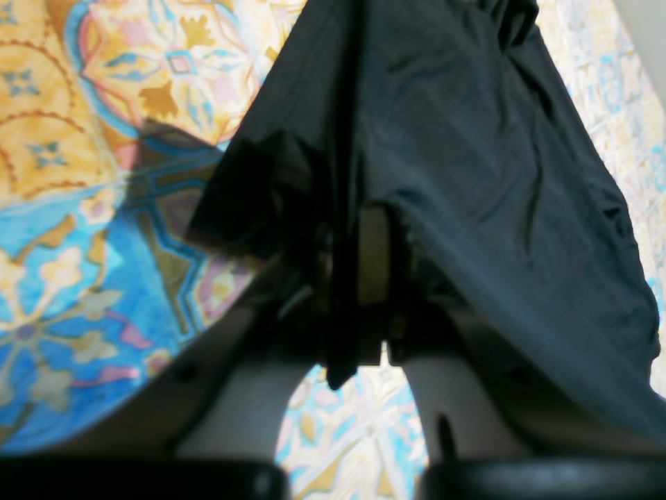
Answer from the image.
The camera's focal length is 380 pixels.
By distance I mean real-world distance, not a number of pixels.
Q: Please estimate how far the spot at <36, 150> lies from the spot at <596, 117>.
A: Approx. 67 cm.
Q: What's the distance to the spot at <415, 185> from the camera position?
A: Approx. 26 cm.
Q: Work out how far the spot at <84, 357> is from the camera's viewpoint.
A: Approx. 16 cm.
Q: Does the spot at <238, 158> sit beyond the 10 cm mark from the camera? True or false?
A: True.
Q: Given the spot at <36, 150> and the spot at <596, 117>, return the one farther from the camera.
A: The spot at <596, 117>.
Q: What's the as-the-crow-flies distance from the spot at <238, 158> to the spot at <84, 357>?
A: Approx. 11 cm.
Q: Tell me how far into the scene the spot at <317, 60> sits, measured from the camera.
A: Approx. 22 cm.
